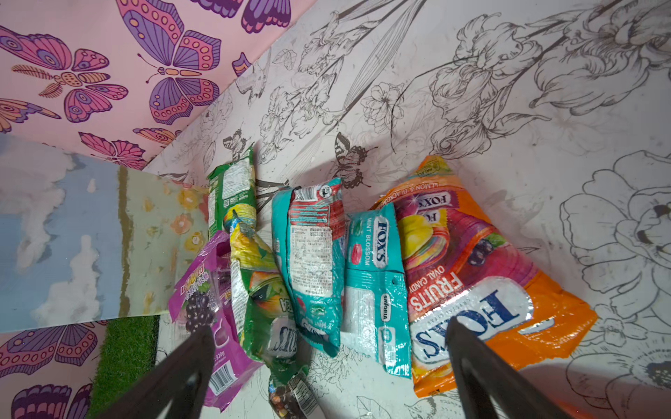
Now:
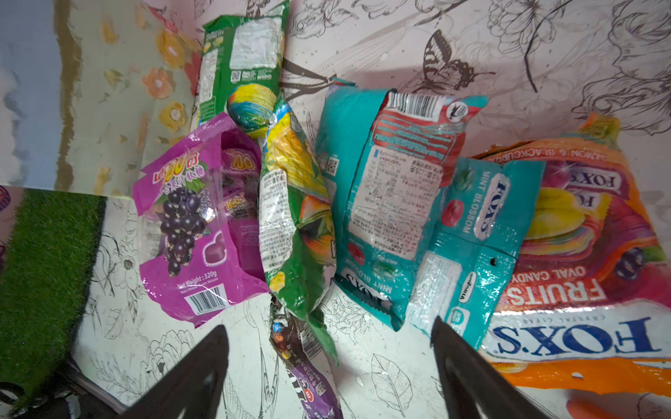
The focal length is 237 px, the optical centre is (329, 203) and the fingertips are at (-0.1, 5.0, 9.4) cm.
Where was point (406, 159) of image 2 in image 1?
[306, 229]
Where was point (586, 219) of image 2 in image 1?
[434, 230]
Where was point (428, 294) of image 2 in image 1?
[359, 321]
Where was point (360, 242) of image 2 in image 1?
[300, 294]
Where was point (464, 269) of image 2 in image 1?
[376, 293]
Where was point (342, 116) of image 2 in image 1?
[276, 211]
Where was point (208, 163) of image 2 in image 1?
[209, 268]
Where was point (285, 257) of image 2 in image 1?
[244, 318]
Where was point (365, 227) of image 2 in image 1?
[298, 282]
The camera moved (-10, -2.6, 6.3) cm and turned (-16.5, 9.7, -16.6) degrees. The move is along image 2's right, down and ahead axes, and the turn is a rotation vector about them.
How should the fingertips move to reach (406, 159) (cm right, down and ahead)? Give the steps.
Match in image 1: (306, 229)
Lens distortion: small
Corrected for the turn = (306, 229) rotated by (16.5, -9.7, 16.6) degrees = (267, 147)
Parallax in x = 267 - 406 = -139 px
Pixels from centre = 267 - 329 = -62 px
Depth = (focal length · move right - pixels from centre · move ahead) / parallax = (237 · (-10) - (-62) · 6.3) / (-139) = (-2370 - (-390.6)) / (-139) = -1979.4 / (-139) = 14.2 cm
Right of the camera = (x - centre x) · depth / focal length = (406 - 329) · 14.2 / 237 = 4.6 cm
Down from the camera = (y - centre y) · depth / focal length = (159 - 203) · 14.2 / 237 = -2.6 cm
Offset = (right, down, depth) - fingertips = (4.6, -2.6, 14.2) - (-0.1, 5.0, 9.4) = (4.7, -7.6, 4.8) cm
Between the fingers? no
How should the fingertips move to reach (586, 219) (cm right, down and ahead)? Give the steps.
Match in image 1: (434, 230)
Lens distortion: small
Corrected for the turn = (434, 230) rotated by (16.5, -9.7, 16.6) degrees = (387, 184)
Parallax in x = 387 - 586 = -199 px
Pixels from centre = 387 - 329 = 58 px
Depth = (focal length · move right - pixels from centre · move ahead) / parallax = (237 · (-10) - 58 · 6.3) / (-199) = (-2370 - 365.4) / (-199) = -2735.4 / (-199) = 13.7 cm
Right of the camera = (x - centre x) · depth / focal length = (586 - 329) · 13.7 / 237 = 14.9 cm
Down from the camera = (y - centre y) · depth / focal length = (219 - 203) · 13.7 / 237 = 0.9 cm
Offset = (right, down, depth) - fingertips = (14.9, 0.9, 13.7) - (-0.1, 5.0, 9.4) = (15.0, -4.1, 4.3) cm
Between the fingers? no
